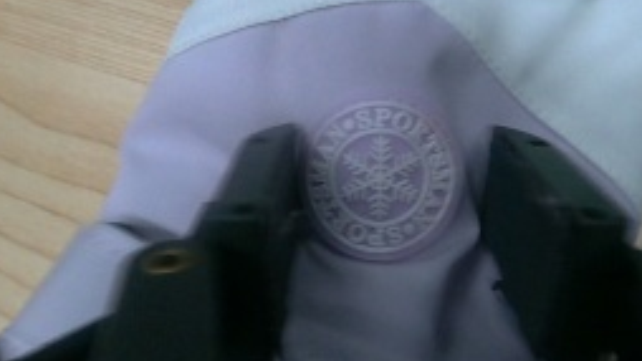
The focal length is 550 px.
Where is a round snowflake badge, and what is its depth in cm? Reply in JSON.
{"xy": [385, 177], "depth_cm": 9.4}
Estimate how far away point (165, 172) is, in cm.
10.6
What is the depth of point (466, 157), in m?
0.099
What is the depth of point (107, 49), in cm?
15.1
